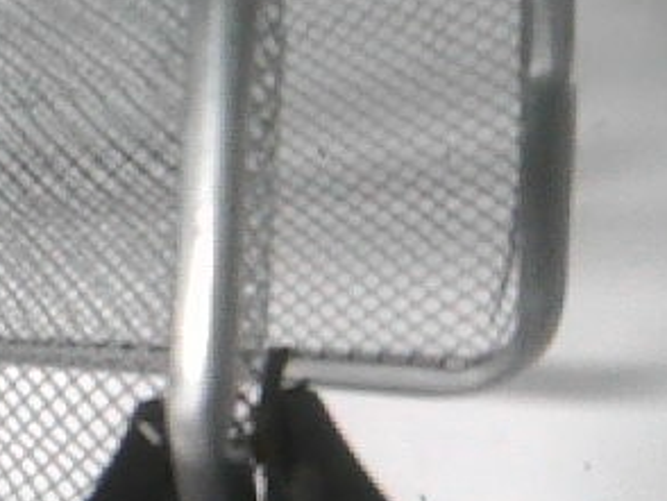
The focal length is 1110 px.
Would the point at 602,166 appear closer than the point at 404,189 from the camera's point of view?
Yes

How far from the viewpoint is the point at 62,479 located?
0.280m

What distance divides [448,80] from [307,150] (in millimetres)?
38

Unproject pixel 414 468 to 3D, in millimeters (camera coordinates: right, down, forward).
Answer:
(16, 45, 238)

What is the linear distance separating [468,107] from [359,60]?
0.028m

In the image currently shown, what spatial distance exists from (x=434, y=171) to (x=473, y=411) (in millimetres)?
50

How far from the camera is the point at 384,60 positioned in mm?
244

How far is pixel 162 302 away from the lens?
10.60 inches

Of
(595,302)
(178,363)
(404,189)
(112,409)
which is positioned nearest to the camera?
(178,363)

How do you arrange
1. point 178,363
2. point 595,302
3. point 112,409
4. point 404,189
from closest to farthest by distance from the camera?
point 178,363 → point 595,302 → point 404,189 → point 112,409

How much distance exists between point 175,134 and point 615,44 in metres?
0.104

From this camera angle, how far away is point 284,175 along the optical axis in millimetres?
260

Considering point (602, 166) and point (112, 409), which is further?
point (112, 409)

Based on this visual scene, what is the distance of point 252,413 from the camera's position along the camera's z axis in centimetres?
10.1

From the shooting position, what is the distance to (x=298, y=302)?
25.5 cm

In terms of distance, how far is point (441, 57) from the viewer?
237 mm

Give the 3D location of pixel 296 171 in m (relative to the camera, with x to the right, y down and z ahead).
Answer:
(-0.009, -0.018, 0.257)

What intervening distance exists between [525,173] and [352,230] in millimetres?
93

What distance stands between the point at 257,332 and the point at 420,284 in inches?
5.04

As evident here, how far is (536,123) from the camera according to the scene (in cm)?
15.4

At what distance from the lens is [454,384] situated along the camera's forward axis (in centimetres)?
18.2

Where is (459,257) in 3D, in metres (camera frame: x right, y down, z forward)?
(0.026, 0.001, 0.235)

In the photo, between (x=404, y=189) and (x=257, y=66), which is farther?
(x=404, y=189)
